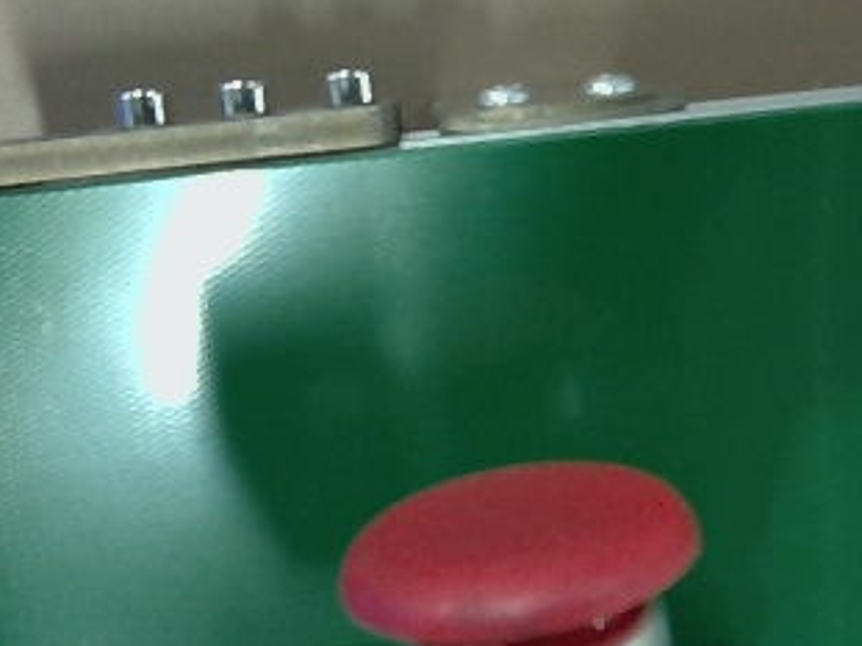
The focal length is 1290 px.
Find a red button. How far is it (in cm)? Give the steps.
Location: (508, 555)
Opposite edges: (342, 575), (700, 534)
Span in pixels = √((700 − 342)² + (575 − 534)²) = 360 px
Real span ≈ 4.2 cm
Depth = focal length × real span / span in pixels = 1290 × 4.2 / 360 = 15.1 cm
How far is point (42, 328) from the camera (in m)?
0.176
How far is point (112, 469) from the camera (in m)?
0.181
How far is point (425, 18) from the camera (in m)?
0.238
